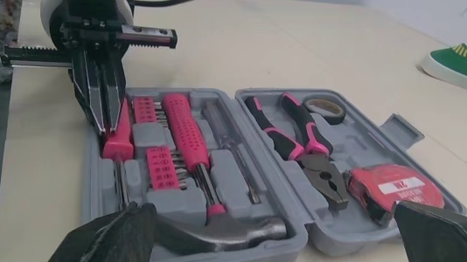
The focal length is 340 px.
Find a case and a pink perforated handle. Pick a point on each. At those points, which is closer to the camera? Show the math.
Case: at (339, 232), depth ≈ 21.9 cm
Pink perforated handle: at (186, 132), depth ≈ 26.1 cm
Compare the depths: 21.9 < 26.1
Answer: case
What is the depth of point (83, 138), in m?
0.27
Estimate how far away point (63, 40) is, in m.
0.24
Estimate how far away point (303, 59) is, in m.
0.50
